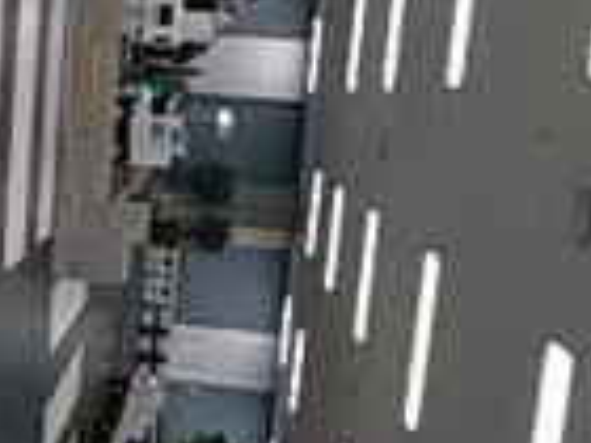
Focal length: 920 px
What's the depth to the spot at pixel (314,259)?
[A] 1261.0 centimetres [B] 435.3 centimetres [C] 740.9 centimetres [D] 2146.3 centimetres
[A]
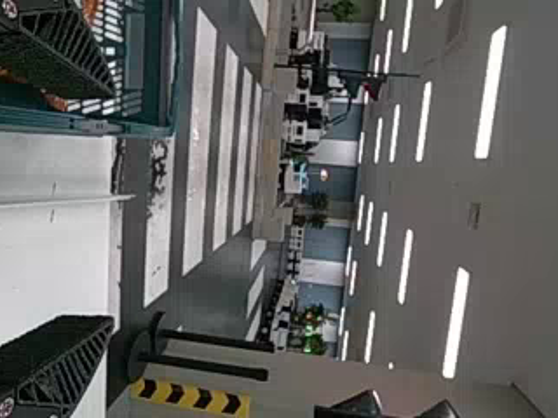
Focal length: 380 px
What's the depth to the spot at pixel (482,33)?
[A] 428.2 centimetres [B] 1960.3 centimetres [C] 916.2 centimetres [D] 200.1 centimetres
[A]
